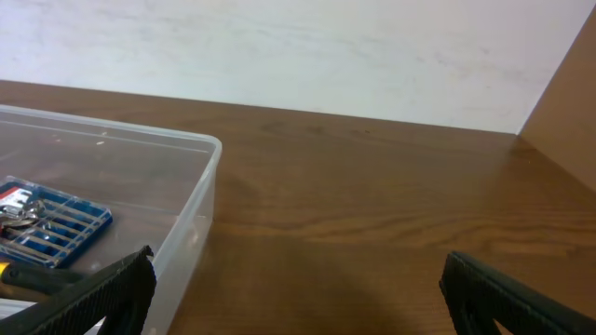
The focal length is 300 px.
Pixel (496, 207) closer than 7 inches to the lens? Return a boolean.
False
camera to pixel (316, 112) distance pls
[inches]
Somewhere near 24.1 inches.
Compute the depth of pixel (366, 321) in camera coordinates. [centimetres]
25.5 centimetres or so.
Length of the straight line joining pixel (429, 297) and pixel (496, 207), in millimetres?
Roughly 212 millimetres in a straight line.
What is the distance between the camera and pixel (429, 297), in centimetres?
Roughly 28.2 centimetres.
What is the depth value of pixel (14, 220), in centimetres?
Its depth is about 28.5 centimetres.
